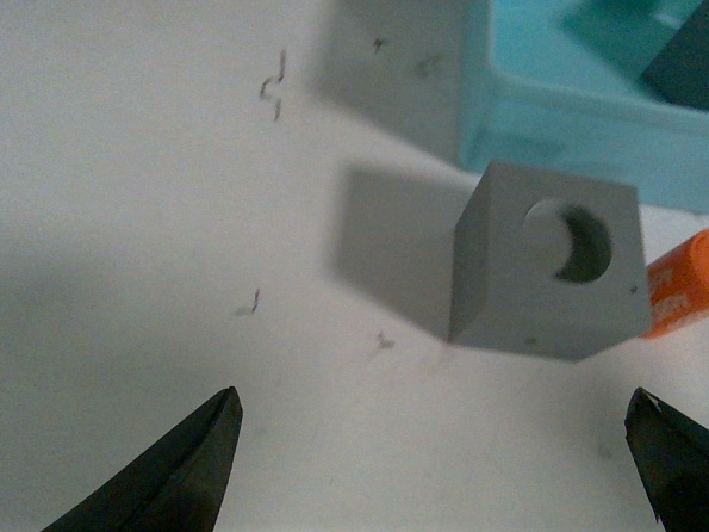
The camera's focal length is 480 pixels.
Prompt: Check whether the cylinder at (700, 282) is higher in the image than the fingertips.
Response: Yes

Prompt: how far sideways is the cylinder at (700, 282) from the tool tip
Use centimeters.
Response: 17.1 cm right

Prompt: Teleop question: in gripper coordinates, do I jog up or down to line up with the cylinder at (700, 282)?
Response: Down

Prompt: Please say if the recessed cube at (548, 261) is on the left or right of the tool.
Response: Right

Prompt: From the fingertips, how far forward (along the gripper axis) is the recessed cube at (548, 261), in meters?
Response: Approx. 0.163 m

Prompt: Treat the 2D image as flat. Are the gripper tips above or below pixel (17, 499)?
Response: Above

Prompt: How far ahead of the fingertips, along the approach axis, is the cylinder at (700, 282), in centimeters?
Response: Approx. 15.6 cm

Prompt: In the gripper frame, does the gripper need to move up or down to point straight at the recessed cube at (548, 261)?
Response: Down

